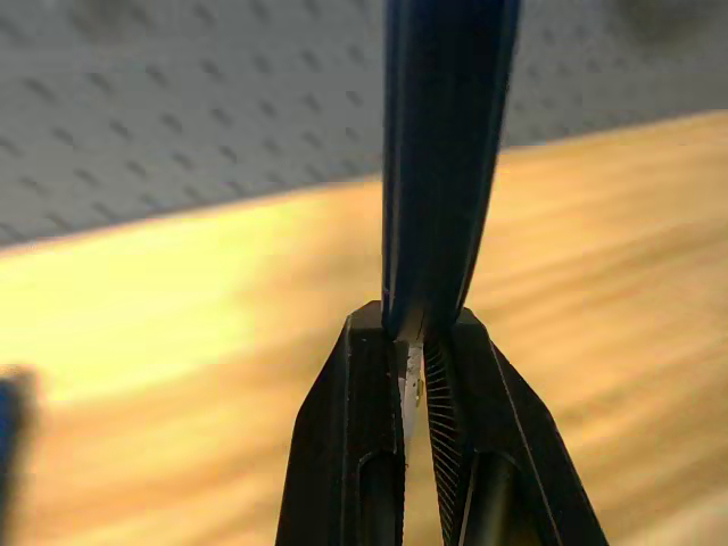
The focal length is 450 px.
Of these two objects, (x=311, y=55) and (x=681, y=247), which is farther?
(x=681, y=247)

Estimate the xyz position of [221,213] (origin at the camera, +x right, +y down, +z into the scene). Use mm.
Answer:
(-85, -37, 273)

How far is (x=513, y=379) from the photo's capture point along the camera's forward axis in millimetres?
72

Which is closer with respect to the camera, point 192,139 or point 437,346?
point 437,346

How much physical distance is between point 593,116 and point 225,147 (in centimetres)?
29.0

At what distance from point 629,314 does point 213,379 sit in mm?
227

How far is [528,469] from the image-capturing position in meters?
0.06

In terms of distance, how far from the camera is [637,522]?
0.616 ft

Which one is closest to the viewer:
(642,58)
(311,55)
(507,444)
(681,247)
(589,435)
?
(507,444)

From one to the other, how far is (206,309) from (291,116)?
0.13 m

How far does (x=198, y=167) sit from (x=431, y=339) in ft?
0.79

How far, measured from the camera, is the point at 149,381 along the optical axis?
8.20 inches

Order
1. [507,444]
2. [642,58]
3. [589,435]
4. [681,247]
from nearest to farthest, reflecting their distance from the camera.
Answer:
[507,444], [589,435], [681,247], [642,58]

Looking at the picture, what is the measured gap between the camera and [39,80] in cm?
21.0

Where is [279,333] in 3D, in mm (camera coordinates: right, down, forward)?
(-42, 30, 228)

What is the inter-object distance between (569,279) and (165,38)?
25.2 cm

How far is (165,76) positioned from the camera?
22.8cm

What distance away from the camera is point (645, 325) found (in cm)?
24.8

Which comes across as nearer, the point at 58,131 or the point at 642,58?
the point at 58,131

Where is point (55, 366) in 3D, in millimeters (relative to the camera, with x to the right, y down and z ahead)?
(-144, 44, 209)

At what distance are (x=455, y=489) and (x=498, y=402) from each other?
0.56 inches

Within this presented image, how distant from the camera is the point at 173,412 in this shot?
0.657 ft

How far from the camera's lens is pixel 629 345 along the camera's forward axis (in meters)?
0.24
